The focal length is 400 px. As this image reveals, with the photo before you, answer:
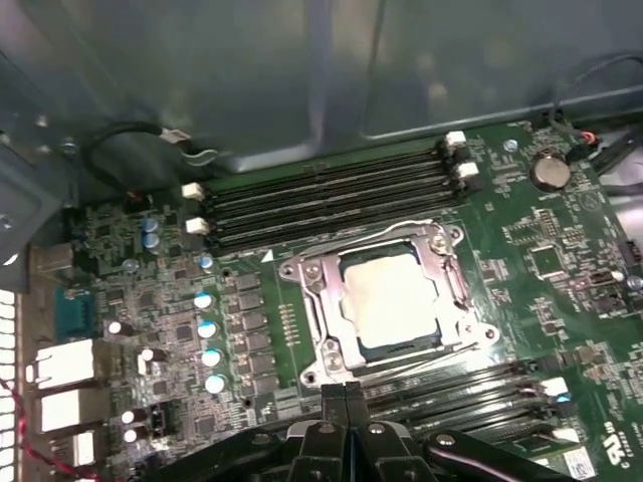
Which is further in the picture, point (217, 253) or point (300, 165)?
point (300, 165)

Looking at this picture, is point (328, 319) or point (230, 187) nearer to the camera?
point (328, 319)

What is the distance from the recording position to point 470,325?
200 mm

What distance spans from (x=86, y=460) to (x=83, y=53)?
0.540ft

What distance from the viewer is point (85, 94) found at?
15.5 cm

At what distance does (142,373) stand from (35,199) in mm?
92

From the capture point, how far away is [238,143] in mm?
211

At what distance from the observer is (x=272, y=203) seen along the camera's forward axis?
221mm

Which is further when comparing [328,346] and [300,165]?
[300,165]

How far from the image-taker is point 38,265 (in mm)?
186

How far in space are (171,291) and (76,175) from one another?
2.83 inches

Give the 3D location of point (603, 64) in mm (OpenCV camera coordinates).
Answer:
(150, -95, 208)

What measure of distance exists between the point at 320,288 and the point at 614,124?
227 mm

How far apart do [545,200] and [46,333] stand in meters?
0.268

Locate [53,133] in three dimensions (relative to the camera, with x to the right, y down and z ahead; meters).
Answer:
(-0.111, -0.047, 0.164)

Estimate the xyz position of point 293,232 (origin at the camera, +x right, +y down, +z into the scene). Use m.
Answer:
(-0.014, -0.007, 0.217)

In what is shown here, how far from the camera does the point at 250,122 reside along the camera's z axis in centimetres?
19.6

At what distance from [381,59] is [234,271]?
0.126 meters

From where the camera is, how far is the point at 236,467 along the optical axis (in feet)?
0.317

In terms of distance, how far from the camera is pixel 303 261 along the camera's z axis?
0.695ft

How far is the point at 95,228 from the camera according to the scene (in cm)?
21.9
